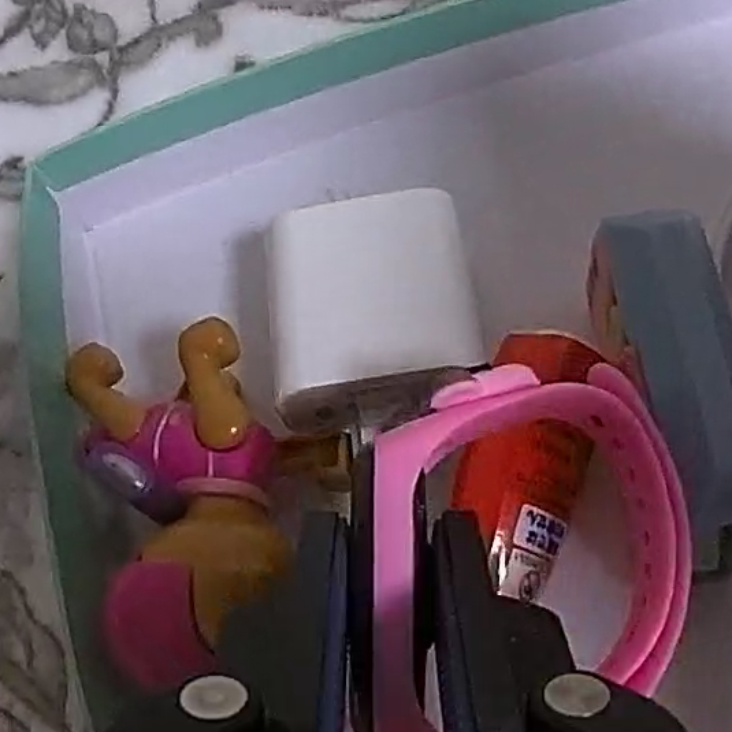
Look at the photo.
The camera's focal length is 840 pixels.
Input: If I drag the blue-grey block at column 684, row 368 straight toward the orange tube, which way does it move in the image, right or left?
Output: left
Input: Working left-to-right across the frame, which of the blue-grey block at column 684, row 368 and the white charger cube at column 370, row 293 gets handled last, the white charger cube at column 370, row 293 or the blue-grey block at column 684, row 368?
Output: the blue-grey block
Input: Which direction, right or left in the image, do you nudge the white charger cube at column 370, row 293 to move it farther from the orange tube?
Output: left
